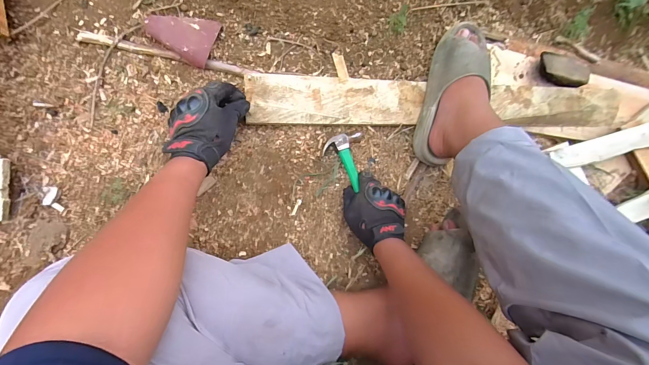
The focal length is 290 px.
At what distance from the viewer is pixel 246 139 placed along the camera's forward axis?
55.0 centimetres

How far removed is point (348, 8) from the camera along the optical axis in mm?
579

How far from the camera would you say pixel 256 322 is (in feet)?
1.166

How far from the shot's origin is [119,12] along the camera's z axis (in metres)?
0.486

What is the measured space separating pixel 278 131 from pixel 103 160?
0.295m

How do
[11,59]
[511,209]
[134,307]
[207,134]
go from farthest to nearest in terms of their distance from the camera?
[11,59], [207,134], [511,209], [134,307]

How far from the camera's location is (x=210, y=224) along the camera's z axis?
50.9 centimetres

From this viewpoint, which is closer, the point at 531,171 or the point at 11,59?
the point at 531,171

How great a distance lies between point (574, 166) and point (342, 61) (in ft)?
1.859

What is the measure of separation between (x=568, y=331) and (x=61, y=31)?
2.567 feet

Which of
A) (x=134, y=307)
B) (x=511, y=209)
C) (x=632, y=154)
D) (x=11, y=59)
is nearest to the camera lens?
(x=134, y=307)

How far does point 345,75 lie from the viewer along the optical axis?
59.2 centimetres

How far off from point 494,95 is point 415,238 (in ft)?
1.252

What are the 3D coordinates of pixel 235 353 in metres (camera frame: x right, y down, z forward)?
(-0.104, 0.200, 0.345)

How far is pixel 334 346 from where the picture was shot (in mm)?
409

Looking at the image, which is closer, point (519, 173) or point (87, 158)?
point (519, 173)

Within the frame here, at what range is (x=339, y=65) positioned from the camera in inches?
23.13

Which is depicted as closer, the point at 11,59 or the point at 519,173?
the point at 519,173

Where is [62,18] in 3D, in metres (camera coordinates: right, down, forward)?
(-0.417, -0.261, 0.469)

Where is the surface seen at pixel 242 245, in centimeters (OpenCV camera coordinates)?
(-14.3, 11.0, 51.2)

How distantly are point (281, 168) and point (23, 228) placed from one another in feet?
1.315

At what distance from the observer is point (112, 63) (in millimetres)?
490

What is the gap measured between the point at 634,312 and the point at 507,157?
22.4 cm
